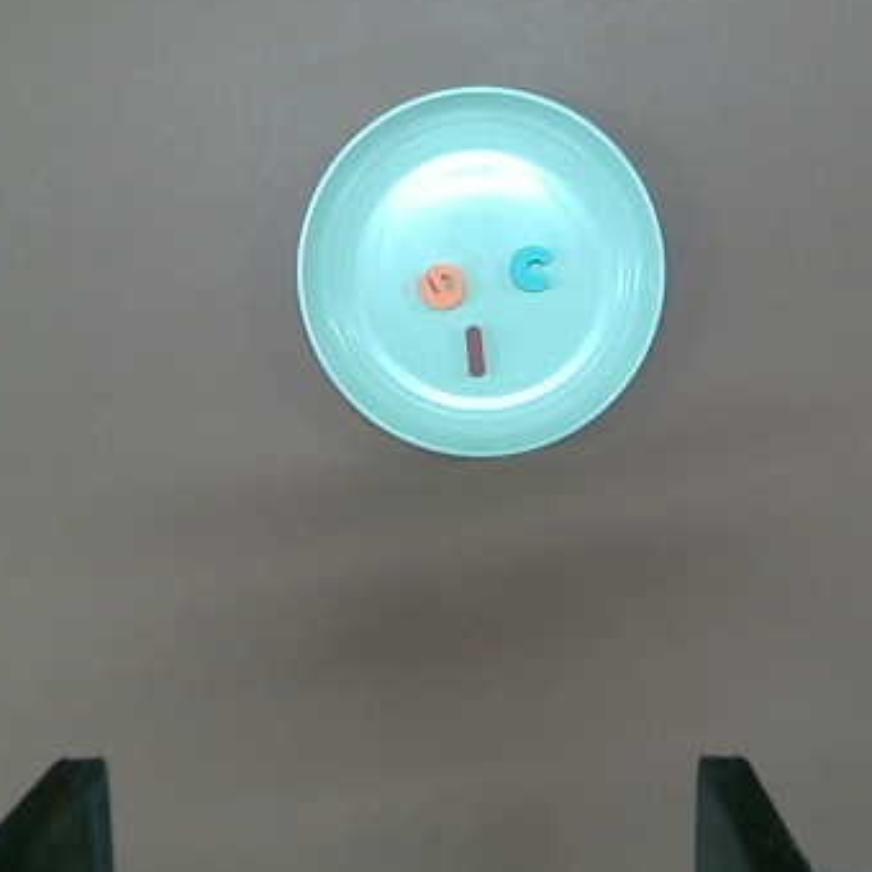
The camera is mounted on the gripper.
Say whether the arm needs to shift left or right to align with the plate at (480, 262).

Right, no doubt.

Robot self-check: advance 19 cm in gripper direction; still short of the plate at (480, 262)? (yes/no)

yes

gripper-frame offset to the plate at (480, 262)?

Shift 1.6 cm right, 10.6 cm up and 39.8 cm forward.

